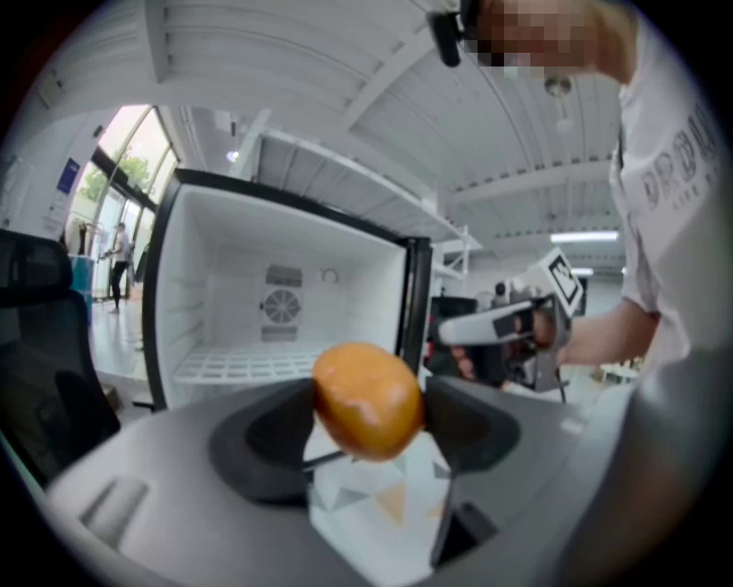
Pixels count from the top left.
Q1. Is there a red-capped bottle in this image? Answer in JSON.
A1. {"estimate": false}

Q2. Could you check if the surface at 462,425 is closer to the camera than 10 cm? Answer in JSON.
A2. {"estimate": true}

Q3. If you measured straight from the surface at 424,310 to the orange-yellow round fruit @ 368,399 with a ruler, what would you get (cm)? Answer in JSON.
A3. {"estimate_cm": 27.4}

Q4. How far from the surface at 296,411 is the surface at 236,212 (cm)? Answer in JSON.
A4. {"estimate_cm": 25.6}

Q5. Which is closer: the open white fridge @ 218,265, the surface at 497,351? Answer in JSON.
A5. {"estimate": "surface at 497,351"}

